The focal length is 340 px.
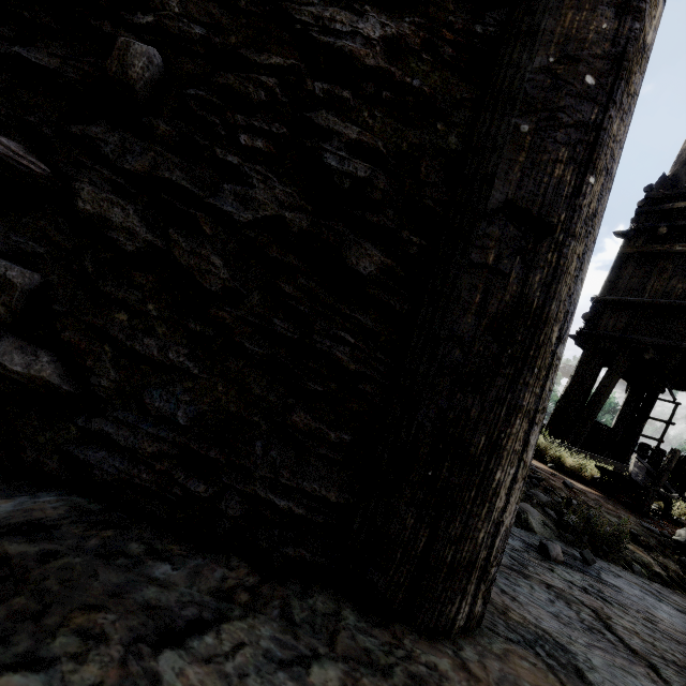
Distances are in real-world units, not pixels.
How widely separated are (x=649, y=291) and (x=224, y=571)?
33.0 ft

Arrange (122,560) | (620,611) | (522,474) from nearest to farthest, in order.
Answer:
(122,560) → (522,474) → (620,611)

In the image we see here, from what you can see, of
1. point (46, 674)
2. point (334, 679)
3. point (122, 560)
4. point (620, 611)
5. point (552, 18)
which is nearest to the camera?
point (46, 674)

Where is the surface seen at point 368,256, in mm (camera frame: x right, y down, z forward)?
(75, -256, 1017)

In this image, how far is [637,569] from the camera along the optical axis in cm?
234

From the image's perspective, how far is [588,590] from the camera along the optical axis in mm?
1598

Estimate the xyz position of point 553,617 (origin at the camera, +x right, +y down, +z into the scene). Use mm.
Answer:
(727, 950, 1185)

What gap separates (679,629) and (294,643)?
1886 mm

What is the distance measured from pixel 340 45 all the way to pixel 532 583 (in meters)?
2.13

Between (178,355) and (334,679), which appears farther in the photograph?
(178,355)

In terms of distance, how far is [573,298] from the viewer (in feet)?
3.22

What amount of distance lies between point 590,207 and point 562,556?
189 cm

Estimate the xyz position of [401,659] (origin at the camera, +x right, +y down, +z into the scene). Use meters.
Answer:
(0.13, 0.70, 0.76)

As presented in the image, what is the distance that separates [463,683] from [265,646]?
444 mm

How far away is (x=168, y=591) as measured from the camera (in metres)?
0.72

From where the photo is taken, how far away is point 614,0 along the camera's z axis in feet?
3.21

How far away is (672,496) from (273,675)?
4845 mm

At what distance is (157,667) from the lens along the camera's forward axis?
1.84 feet

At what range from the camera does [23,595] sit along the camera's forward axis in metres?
0.60

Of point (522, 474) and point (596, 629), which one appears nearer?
point (522, 474)

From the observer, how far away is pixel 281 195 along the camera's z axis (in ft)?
3.38

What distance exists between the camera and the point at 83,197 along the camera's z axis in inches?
40.1
